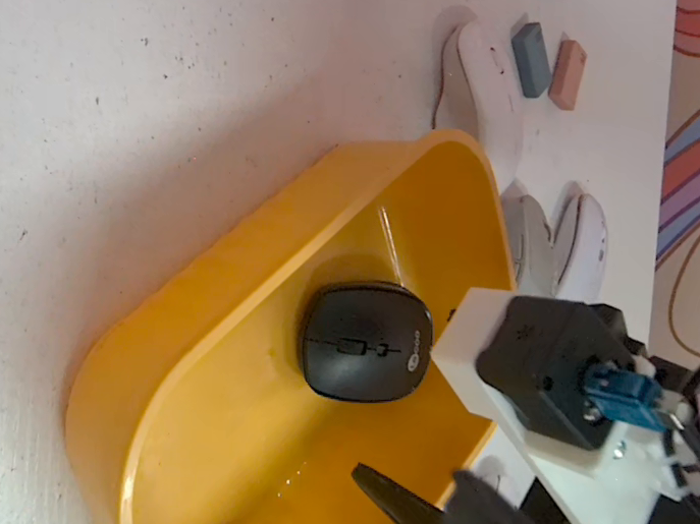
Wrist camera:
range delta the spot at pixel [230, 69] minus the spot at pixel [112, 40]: 5 centimetres
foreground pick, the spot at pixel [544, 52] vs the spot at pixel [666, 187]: the spot at pixel [544, 52]
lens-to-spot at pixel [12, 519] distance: 26 centimetres
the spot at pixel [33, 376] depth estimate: 26 centimetres
